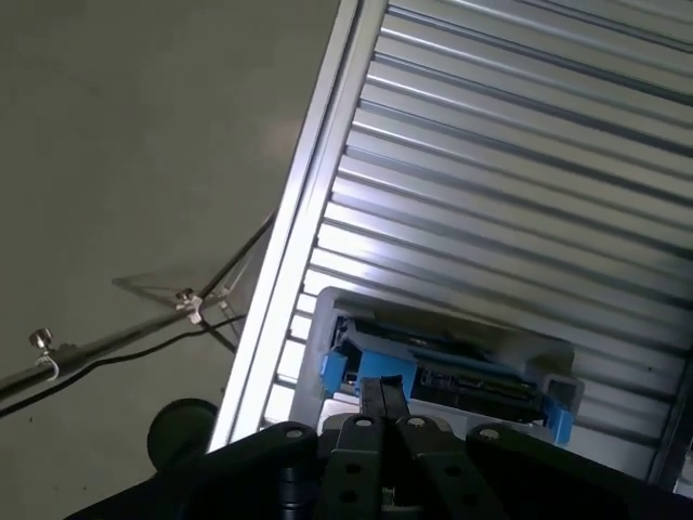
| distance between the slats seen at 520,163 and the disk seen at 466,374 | 22 centimeters |
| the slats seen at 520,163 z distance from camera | 35 centimeters |
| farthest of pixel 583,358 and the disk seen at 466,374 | pixel 583,358 |
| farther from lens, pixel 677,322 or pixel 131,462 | pixel 131,462 |
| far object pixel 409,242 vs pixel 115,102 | pixel 115,102 |
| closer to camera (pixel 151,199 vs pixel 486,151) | pixel 486,151 |
